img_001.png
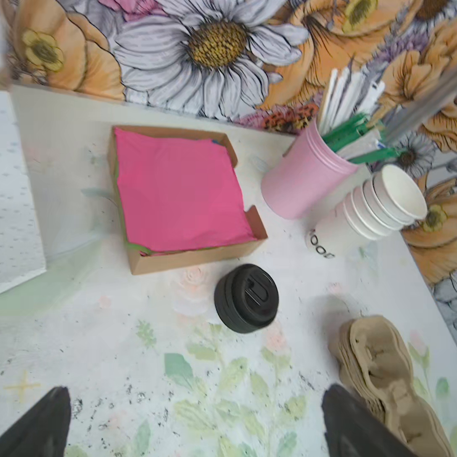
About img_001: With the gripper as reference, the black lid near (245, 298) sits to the right.
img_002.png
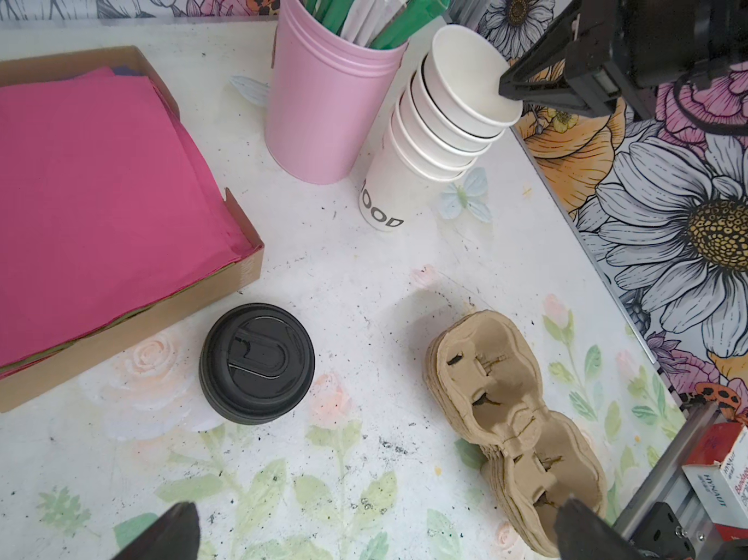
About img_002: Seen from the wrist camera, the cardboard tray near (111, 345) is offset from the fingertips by 19.9 cm to the left.
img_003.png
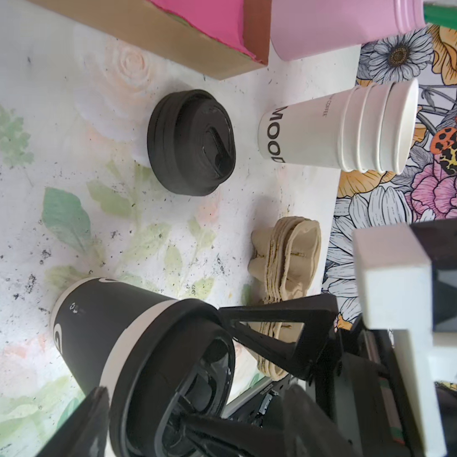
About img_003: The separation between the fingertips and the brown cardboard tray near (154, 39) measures 23.4 cm.
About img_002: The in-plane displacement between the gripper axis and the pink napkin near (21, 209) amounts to 25.7 cm to the left and 3.4 cm up.
